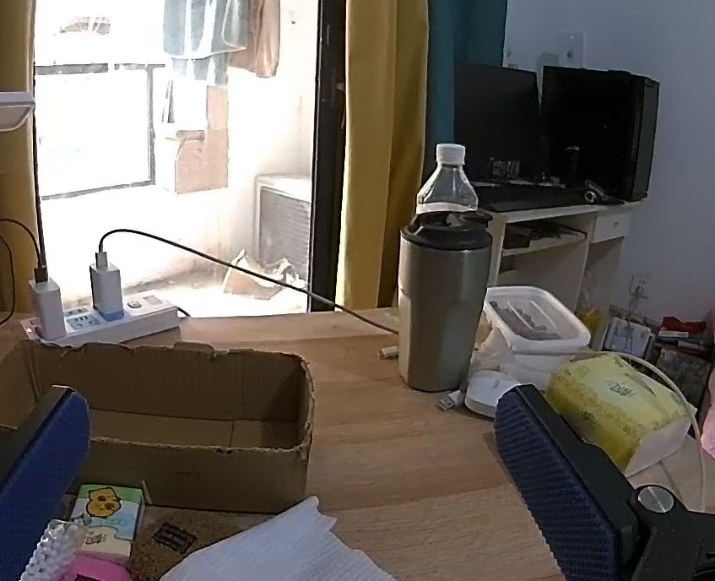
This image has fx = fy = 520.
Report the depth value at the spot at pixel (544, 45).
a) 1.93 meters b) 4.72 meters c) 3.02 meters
a
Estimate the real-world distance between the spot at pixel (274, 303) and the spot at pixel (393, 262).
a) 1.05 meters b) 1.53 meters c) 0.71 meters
a
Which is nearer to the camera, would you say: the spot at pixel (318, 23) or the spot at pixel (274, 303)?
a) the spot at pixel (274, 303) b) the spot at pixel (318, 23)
b
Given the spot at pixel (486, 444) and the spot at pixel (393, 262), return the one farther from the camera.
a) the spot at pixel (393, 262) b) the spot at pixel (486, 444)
a
